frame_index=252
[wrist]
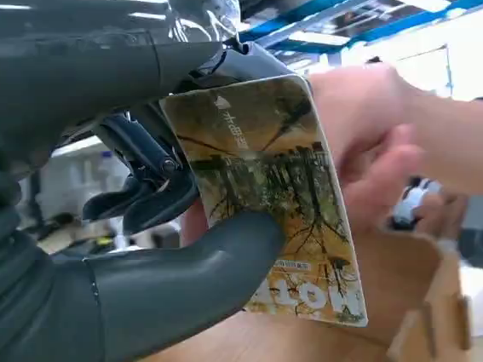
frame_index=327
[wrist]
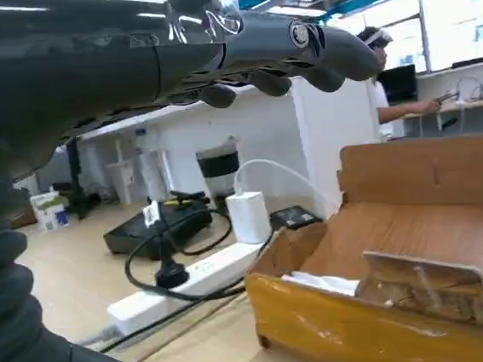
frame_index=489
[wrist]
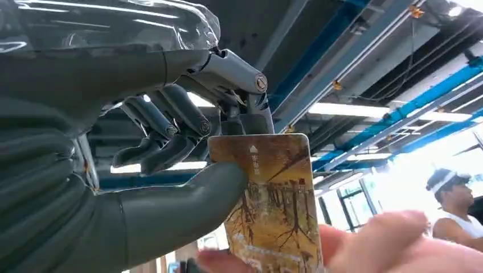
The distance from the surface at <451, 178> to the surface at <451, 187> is 1.9 in.
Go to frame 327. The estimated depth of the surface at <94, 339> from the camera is 14.5 in.
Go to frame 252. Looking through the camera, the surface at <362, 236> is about 6.1 in away.
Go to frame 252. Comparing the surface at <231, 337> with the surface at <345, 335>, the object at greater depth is the surface at <231, 337>.
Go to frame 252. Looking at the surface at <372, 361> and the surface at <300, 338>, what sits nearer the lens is the surface at <372, 361>.
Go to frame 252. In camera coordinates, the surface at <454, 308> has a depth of 5.2 in.
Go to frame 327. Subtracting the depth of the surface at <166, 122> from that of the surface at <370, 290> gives -33.9 in.
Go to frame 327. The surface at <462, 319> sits 6.4 in from the camera.
